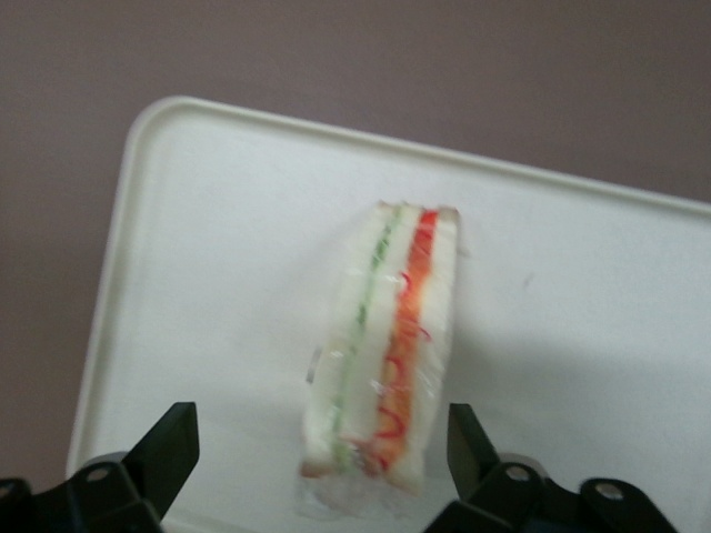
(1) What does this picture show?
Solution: It shows a wrapped sandwich with green and orange-red fillings on a white tray, with black gripper fingers at the bottom of the view.
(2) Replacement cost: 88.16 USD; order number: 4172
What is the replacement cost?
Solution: The replacement cost is 88.16 USD.
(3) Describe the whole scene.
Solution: A sandwich in clear plastic wrap lies on a white tray with a raised rim and a rounded corner. The tray rests on a plain brownish surface. Two black gripper fingers reach in from the bottom left and bottom right.
(4) Find the depth of the spot at (526, 218).
Solution: About 24.0 centimetres.
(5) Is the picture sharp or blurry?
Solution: The picture is somewhat blurry, with soft edges and little fine detail.
(6) I'd like the distance from the camera to the tray at (223, 279).
Solution: About 26.0 centimetres.
(7) Guess how far the spot at (33, 168) is from the lens.
Solution: About 27.4 centimetres.
